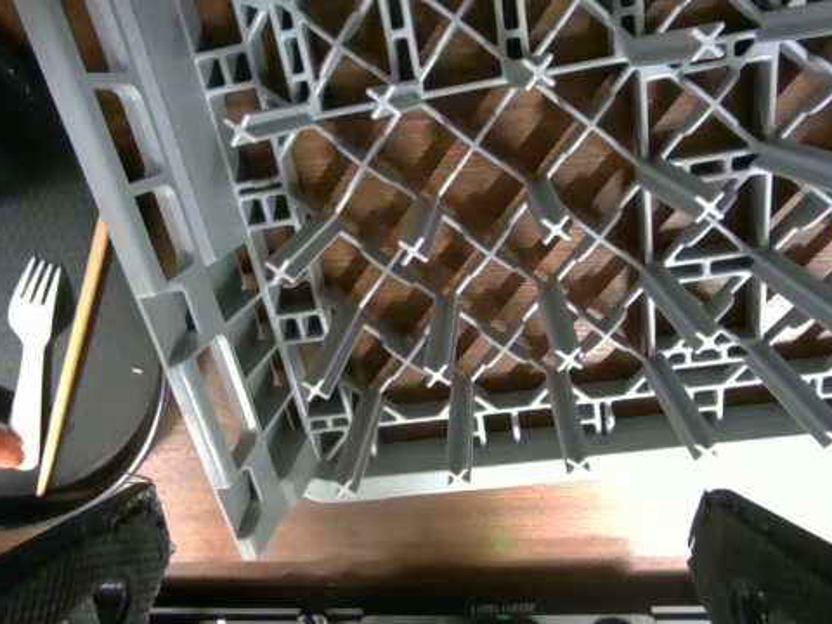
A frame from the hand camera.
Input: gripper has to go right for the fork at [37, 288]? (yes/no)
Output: No.
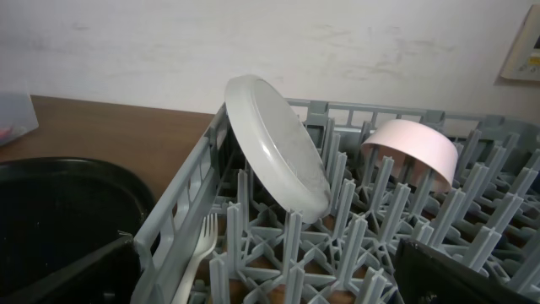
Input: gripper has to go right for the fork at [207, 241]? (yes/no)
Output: No.
